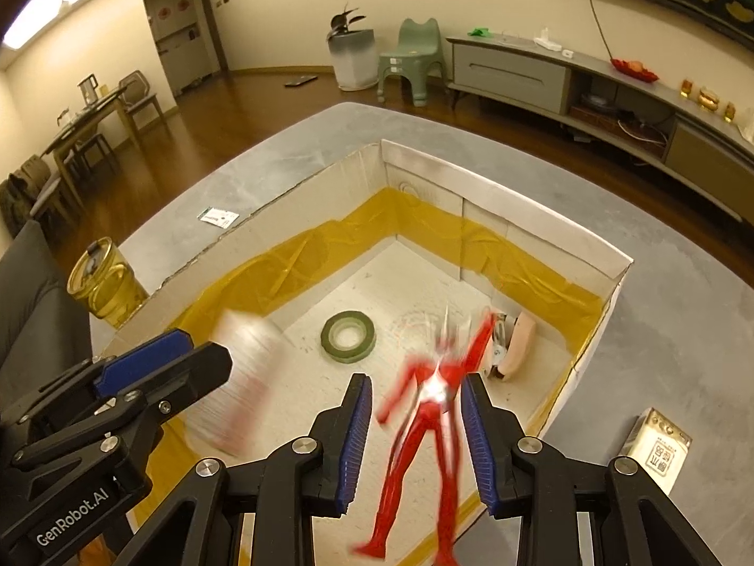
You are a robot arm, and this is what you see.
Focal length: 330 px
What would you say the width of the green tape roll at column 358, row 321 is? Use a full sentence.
The real-world width of the green tape roll at column 358, row 321 is close to 4.9 centimeters.
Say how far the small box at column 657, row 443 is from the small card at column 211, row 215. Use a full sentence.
The small box at column 657, row 443 and the small card at column 211, row 215 sit about 61.0 centimeters from each other.
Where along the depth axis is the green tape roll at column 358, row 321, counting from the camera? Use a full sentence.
The depth at the green tape roll at column 358, row 321 is 28.5 centimeters.
